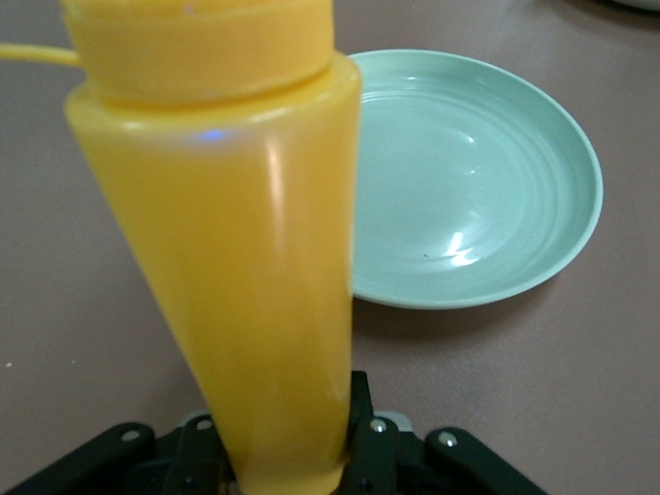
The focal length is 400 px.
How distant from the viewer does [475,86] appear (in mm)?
267

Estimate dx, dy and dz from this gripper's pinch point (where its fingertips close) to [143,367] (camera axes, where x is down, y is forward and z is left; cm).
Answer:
(-0.5, 2.0, 7.7)

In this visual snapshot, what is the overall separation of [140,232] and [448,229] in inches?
7.17

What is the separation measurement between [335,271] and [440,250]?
14.5cm

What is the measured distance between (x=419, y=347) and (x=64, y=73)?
34.4cm

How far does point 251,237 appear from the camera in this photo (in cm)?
6.0

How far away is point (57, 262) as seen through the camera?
218 millimetres

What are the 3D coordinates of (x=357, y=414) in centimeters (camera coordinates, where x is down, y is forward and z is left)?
(5.2, 12.5, -0.8)

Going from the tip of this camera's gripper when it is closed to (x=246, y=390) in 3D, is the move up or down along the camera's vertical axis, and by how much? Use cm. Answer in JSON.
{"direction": "up", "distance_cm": 3.0}

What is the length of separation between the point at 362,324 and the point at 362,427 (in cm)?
8.1

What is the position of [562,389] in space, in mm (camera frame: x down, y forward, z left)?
(62, 176, -102)

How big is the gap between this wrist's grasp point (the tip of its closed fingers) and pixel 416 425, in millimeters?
49

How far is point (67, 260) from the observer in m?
0.219

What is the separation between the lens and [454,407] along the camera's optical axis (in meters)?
0.172

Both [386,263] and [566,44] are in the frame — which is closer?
[386,263]

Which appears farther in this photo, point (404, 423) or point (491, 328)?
point (491, 328)

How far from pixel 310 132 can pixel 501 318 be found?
0.556 ft

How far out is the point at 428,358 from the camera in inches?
7.27

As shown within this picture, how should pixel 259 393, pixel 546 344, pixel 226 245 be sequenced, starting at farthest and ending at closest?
pixel 546 344
pixel 259 393
pixel 226 245

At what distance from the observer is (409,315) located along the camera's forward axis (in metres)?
0.197

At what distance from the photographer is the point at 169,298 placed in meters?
0.068

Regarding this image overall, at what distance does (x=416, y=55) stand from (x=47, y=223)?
25.8 centimetres

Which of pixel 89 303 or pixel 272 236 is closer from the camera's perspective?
pixel 272 236

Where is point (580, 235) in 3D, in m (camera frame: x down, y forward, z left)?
(-0.007, 0.192, -0.120)

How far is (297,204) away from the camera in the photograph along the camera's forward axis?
0.200ft

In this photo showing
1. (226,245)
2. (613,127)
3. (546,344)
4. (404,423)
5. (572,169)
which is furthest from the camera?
(613,127)

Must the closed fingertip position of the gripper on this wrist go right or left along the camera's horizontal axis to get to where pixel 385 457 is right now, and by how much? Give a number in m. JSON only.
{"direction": "right", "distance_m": 0.024}
